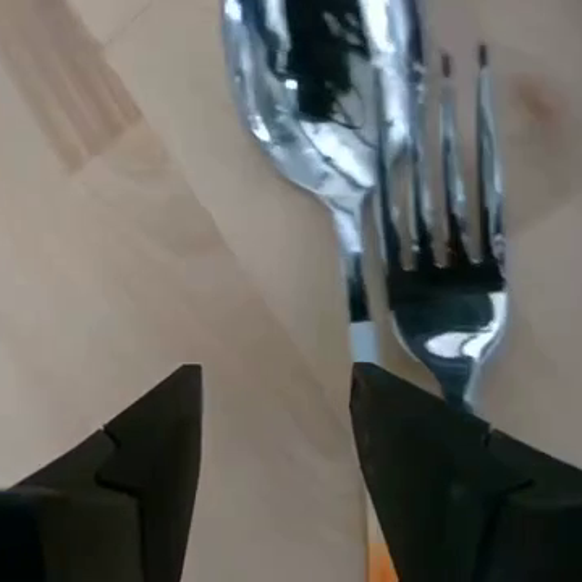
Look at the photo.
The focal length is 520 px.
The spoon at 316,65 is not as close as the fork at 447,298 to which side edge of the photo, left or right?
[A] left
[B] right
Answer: B
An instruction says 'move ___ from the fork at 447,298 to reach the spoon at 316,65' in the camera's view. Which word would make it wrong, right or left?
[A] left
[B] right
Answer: B
